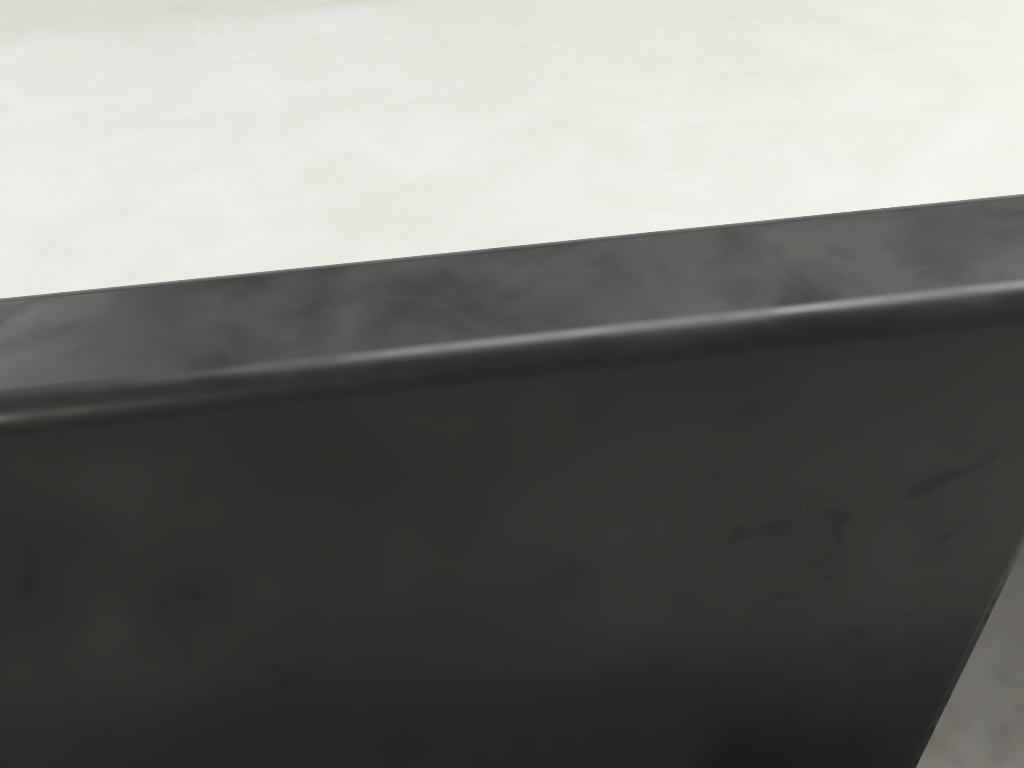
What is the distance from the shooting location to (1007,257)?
320 millimetres

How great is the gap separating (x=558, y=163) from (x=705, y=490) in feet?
9.722

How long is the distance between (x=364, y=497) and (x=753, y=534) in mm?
148

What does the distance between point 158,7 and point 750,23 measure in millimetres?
2736

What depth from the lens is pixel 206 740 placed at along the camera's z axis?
1.346ft

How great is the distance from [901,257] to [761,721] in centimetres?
24.6

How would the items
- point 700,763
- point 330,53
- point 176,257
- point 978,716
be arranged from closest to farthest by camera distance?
1. point 700,763
2. point 978,716
3. point 176,257
4. point 330,53

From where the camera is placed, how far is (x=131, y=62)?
401.6cm

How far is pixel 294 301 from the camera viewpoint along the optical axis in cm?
31.8

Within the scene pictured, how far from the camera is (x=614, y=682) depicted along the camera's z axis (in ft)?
1.376

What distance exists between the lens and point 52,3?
4612 millimetres

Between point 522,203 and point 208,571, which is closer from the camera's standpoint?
point 208,571

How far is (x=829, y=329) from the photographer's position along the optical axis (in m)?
0.303

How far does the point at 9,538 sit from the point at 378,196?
2.859m

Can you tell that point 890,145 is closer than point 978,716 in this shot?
No

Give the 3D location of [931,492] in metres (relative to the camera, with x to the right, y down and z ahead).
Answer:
(0.158, 0.041, 0.359)

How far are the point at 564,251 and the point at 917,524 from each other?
176mm

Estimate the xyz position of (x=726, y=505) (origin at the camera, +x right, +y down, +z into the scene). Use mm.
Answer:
(79, 45, 350)

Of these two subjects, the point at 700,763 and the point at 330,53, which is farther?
the point at 330,53

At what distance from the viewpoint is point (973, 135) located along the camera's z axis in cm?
322.5

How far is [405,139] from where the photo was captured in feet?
11.087

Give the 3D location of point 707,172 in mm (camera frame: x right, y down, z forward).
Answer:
(639, -691, 3112)

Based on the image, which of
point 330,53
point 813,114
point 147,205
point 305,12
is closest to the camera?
point 147,205
